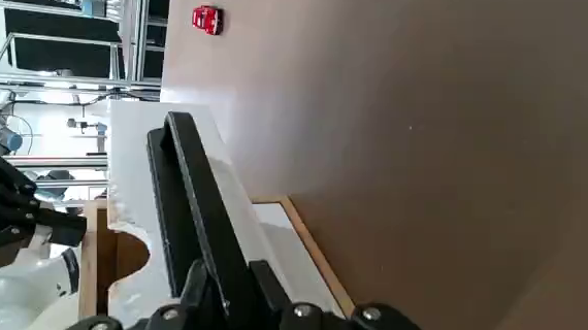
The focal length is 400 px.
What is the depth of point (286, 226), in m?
0.393
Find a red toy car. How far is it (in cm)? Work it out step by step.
Pixel: (207, 15)
Opposite edges: (207, 5), (207, 33)
Span in the image = 33 - 5 = 28 px
Real span ≈ 4.9 cm
Distance from the camera = focal length × real span / span in the image = 400 × 4.9 / 28 = 70.0 cm
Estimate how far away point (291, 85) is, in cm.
44.0
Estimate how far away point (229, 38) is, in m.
0.653
